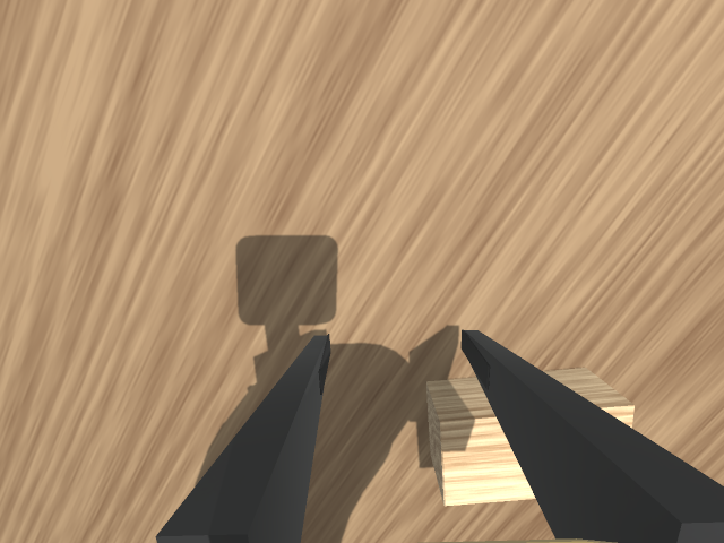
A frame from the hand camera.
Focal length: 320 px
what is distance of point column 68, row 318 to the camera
14.8 cm
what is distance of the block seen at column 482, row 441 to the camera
12.9 cm
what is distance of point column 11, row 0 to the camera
11.8 cm
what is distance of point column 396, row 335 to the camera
15.0 cm
